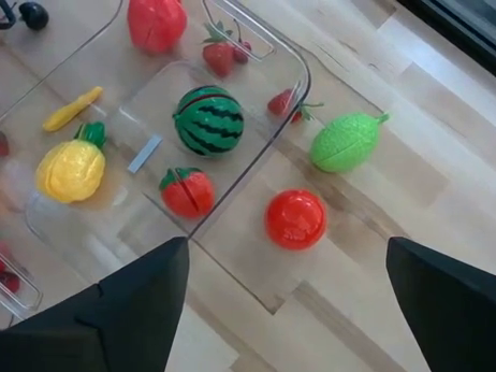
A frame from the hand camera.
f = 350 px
After turning the printed photo 180 degrees, which side of the green fruit at [345, 142] is the striped watermelon on, right or left? -> right
Would a sideways shift to the camera's right take the gripper toward or away from the striped watermelon? -> away from
From the camera's view, a person staring at the red ball hears 'look at the small tomato at [187, 192]'. Which way do they turn, right or left? -> left
If a zoomed-in crop is centered on the small tomato at [187, 192] and I want it on the red ball instead, which way do I slide the crop, left or right? -> right
